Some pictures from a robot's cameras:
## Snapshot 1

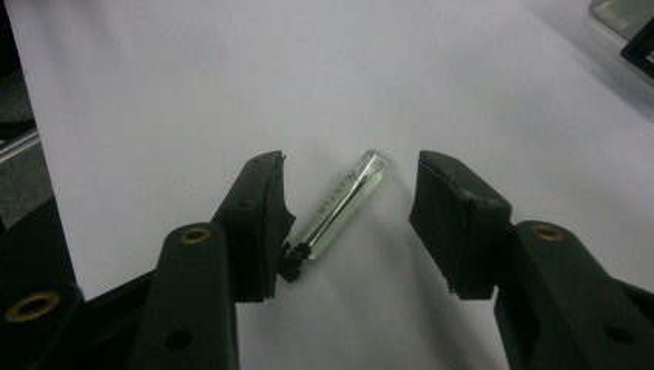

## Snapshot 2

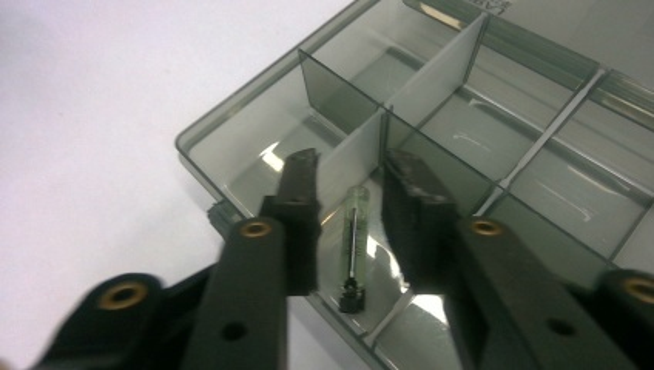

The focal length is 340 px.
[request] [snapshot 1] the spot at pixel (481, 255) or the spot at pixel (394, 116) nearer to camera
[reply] spot at pixel (481, 255)
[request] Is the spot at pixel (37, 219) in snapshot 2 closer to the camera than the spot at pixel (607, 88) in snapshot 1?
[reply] no
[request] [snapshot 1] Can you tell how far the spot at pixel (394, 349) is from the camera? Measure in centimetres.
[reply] 9.8
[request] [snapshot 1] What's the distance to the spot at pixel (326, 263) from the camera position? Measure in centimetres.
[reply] 11.0
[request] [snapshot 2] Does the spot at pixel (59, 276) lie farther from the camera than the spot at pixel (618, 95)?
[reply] yes
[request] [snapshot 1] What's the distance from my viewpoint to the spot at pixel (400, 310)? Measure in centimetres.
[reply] 10.1
